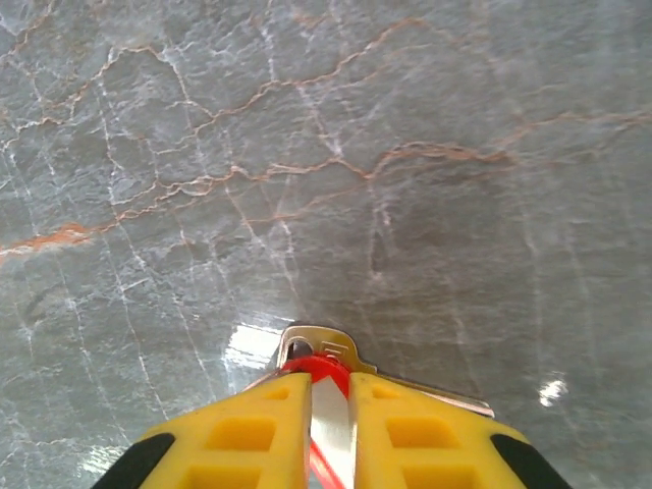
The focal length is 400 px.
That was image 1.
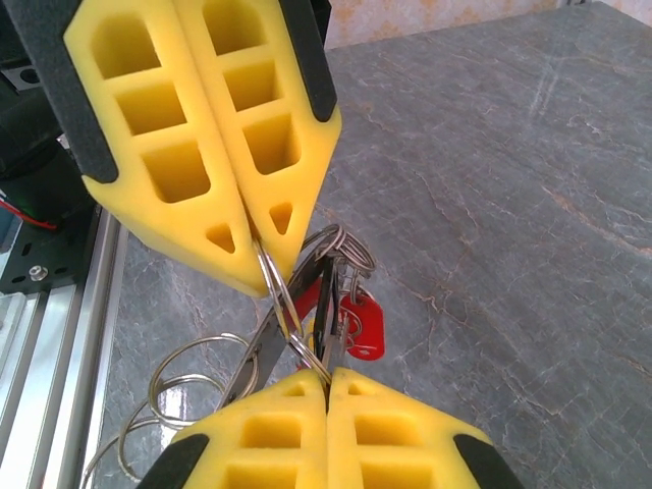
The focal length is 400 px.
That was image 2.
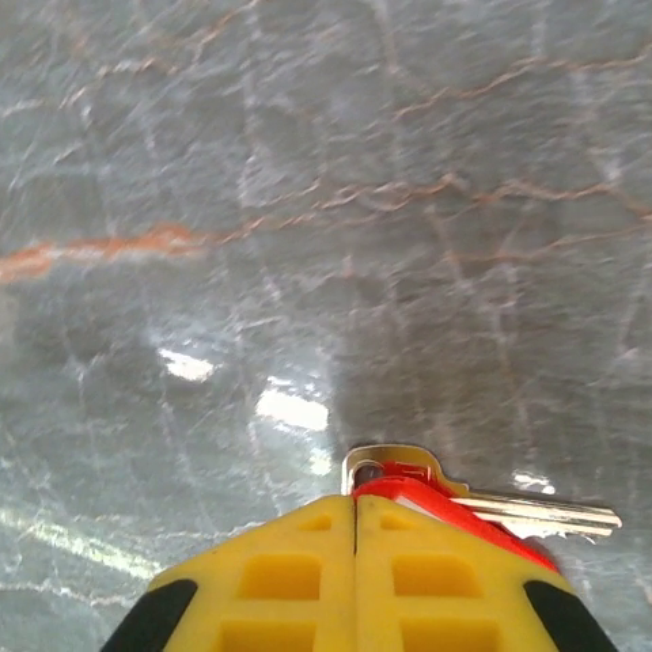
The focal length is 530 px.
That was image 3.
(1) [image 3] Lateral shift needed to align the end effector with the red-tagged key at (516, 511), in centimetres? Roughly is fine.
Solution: right 3 cm
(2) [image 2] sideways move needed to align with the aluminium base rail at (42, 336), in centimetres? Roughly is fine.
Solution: left 23 cm
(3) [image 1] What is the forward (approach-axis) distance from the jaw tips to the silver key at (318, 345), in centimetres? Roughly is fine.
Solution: 1 cm
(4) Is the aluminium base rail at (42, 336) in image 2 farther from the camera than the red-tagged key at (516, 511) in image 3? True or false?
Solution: true
